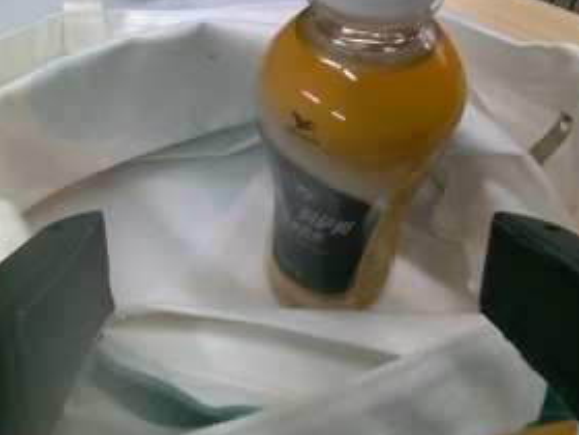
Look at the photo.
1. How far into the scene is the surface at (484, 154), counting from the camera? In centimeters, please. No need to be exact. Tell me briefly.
Somewhere near 18 centimetres.
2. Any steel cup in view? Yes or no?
no
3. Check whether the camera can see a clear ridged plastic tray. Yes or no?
no
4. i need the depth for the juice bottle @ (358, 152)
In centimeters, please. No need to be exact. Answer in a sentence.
I'd say 12 centimetres.
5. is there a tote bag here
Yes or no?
yes
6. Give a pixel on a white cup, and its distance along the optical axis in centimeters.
No white cup in view, so I can't say.
